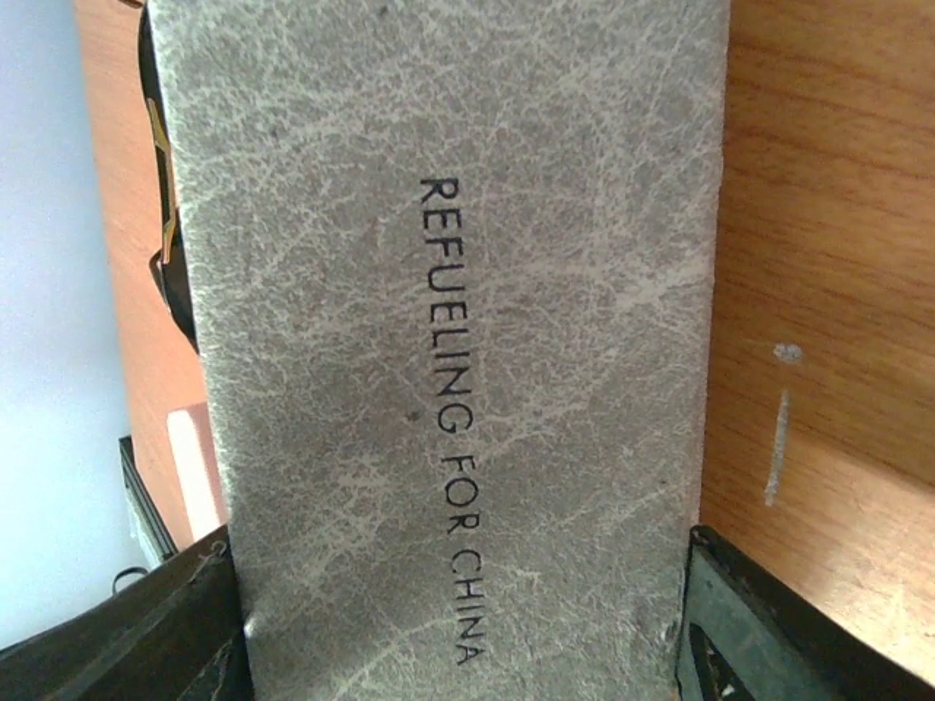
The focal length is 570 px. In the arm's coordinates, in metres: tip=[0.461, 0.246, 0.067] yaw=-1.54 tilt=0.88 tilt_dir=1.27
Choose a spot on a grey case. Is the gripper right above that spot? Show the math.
Grey case: pixel (449, 203)
Where the gripper would land: (475, 542)
Offset right in the picture ≈ 0.011 m (measured parallel to the ground, though from here the point appears left of the landing spot)
Offset up in the picture ≈ 0.055 m
Picture right, in the arm's axes = (cos(yaw), sin(yaw)) = (cos(-1.54), sin(-1.54)) = (0.031, -1.000)
Picture up, in the arm's axes = (-sin(yaw), cos(yaw)) = (1.000, 0.031)
Move = offset right × picture right + offset up × picture up = 0.011 × (0.031, -1.000) + 0.055 × (1.000, 0.031) = (0.055, -0.009) m
Target = tip + move = (0.461, 0.246) + (0.055, -0.009) = (0.516, 0.237) m
Distance to move = √(0.055² + (-0.009)²) = 0.056 m
Lined up (within 0.02 m)? 0.056 ≥ 0.02, so no
